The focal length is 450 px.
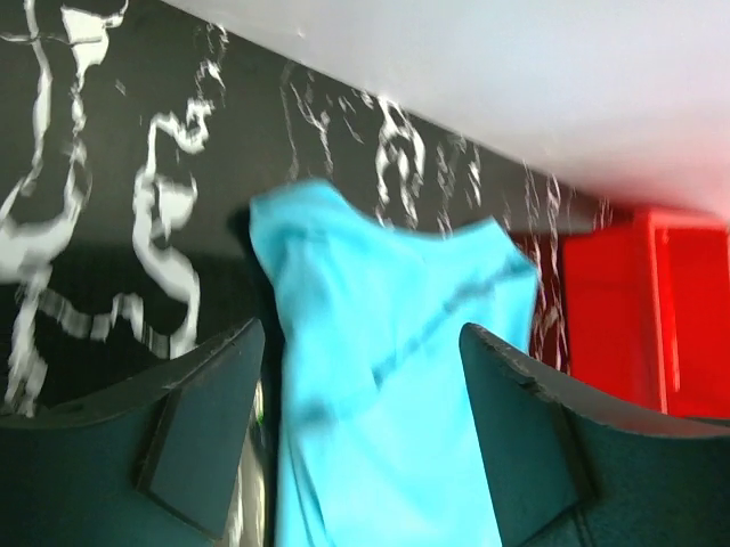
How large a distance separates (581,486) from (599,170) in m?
0.393

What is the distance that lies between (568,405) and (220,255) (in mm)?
142

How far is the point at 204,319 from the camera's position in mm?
174

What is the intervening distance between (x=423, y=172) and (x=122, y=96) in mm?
171

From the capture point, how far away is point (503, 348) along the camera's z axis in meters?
0.119

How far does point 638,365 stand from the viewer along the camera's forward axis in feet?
1.195

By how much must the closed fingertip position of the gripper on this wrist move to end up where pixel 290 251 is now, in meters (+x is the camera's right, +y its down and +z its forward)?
(-0.030, -0.030, 0.037)

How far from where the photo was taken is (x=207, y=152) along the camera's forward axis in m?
0.178

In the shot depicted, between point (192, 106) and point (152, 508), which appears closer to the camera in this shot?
point (152, 508)

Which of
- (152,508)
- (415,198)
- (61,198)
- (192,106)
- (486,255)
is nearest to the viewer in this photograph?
(152,508)

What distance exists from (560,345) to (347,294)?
27.5 centimetres

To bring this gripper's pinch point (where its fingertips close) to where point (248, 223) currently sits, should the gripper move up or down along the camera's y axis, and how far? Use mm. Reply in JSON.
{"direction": "up", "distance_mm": 42}

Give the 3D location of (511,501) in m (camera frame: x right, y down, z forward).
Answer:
(0.032, 0.050, 0.098)

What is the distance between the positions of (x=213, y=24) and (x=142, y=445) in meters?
0.177

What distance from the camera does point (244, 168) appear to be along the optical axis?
0.190m

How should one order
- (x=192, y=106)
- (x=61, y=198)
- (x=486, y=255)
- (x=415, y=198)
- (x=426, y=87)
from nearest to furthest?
(x=61, y=198) → (x=192, y=106) → (x=426, y=87) → (x=415, y=198) → (x=486, y=255)

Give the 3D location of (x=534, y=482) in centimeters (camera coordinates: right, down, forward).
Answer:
(3.3, 4.0, 8.6)

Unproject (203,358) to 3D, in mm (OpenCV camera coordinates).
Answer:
(-39, 19, 106)

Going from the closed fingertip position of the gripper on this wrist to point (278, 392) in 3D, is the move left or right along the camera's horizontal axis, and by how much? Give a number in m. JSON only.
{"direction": "left", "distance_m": 0.037}

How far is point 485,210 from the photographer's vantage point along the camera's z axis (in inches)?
12.77

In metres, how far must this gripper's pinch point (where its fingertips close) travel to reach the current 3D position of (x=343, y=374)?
0.063

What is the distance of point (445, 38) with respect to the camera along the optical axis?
19.8cm

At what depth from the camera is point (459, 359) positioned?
0.279 m

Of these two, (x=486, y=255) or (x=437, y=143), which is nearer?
(x=437, y=143)

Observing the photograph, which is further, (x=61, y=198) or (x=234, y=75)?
(x=234, y=75)

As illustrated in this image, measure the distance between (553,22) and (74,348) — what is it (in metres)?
0.223

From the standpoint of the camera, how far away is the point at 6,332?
0.132 m
